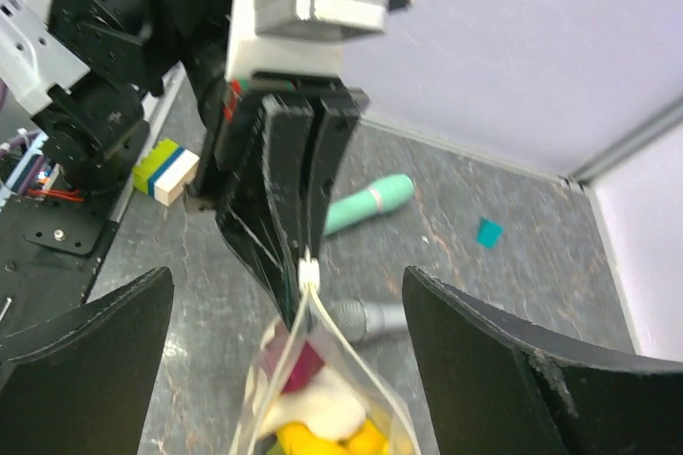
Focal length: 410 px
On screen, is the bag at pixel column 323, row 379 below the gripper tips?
yes
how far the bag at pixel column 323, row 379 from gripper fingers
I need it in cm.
17.1 cm
